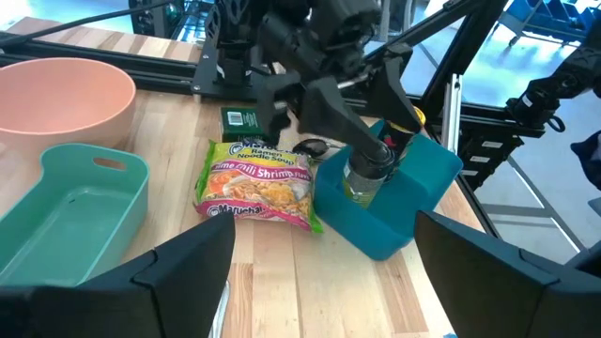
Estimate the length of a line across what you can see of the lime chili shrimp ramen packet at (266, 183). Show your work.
True size ≈ 13.7 cm
Opposite edges: (200, 174), (314, 190)
Size in the image = √((314 − 200)² + (190 − 174)²) = 115 px
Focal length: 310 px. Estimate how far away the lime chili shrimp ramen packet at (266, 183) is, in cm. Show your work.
Distance from the camera = focal length × true size ÷ size in the image = 310 × 13.7 ÷ 115 = 36.9 cm
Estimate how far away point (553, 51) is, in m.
3.504
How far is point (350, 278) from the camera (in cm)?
33.1
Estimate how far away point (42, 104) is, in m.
0.376
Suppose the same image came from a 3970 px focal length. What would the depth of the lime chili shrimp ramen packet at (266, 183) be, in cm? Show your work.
Distance from the camera = focal length × true size ÷ size in the image = 3970 × 13.7 ÷ 115 = 472.9 cm
